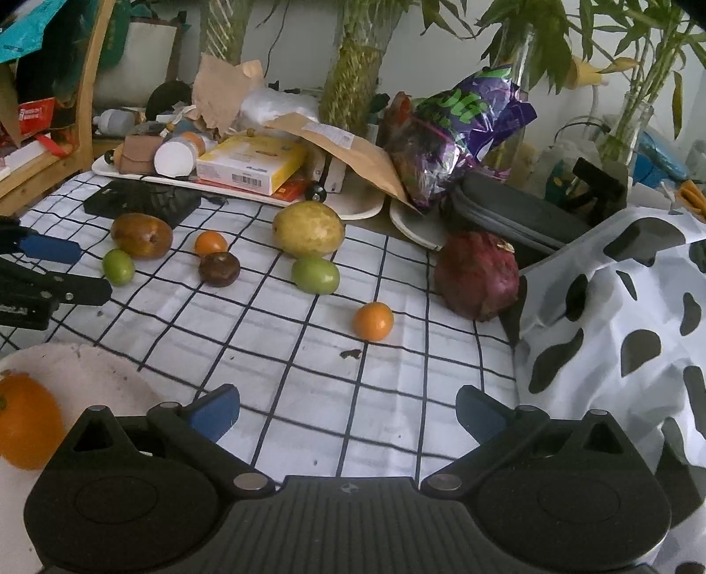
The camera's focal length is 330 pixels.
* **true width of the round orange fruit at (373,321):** 1 in
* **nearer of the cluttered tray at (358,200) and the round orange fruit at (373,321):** the round orange fruit
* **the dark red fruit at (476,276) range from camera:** 10 in
